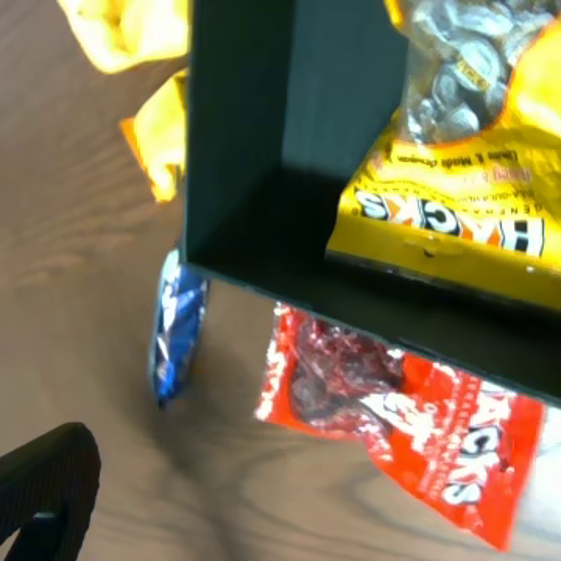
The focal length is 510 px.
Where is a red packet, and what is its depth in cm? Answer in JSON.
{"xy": [446, 429], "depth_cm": 25.2}
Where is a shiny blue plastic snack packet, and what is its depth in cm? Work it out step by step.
Position in the image: (183, 293)
Edge pixels: (155, 326), (198, 331)
Apparent size = sqrt((198 - 155)**2 + (331 - 326)**2) = 43 px
Actual size ~ 3.1 cm
Distance from the camera = focal length * actual size / apparent size = 510 * 3.1 / 43 = 36.8 cm
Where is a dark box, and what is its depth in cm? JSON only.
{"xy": [296, 59], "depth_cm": 27.4}
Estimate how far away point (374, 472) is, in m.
0.324
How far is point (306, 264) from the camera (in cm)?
25.5
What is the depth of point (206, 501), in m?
0.424
